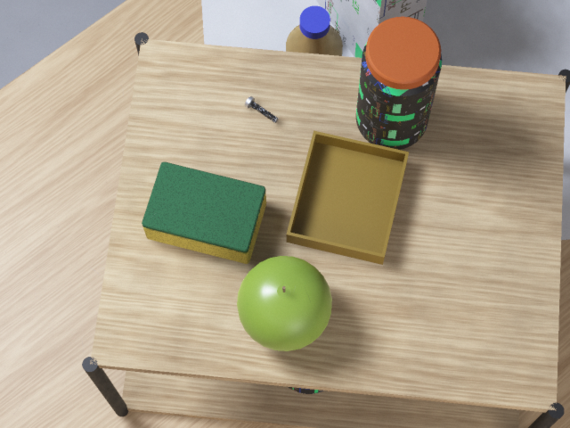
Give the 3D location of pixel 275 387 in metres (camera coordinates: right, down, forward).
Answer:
(-0.010, 0.177, 1.264)

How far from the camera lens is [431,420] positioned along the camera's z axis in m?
1.251

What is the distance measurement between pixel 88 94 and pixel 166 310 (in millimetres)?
391

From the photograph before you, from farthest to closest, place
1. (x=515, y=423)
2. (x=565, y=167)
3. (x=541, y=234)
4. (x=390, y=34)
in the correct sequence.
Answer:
(x=565, y=167) > (x=515, y=423) > (x=541, y=234) > (x=390, y=34)

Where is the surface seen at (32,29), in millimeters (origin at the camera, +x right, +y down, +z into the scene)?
(-460, -335, 2259)

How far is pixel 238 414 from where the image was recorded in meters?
1.255

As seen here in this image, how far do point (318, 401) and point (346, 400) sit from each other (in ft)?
0.095

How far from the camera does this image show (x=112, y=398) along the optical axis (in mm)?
1182

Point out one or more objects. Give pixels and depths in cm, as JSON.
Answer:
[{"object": "tray", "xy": [347, 197], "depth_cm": 112.0}, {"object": "sponge", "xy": [205, 212], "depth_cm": 107.9}]

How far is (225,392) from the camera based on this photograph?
126.3 centimetres

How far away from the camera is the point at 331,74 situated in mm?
1166

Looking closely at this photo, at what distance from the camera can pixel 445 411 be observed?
125.4cm

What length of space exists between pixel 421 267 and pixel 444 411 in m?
0.220

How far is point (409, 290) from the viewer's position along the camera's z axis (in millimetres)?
1093

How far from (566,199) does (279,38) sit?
369mm

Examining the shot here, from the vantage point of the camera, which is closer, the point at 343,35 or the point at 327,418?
the point at 327,418

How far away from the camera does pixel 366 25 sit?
4.277ft

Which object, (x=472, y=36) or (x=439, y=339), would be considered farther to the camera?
(x=472, y=36)
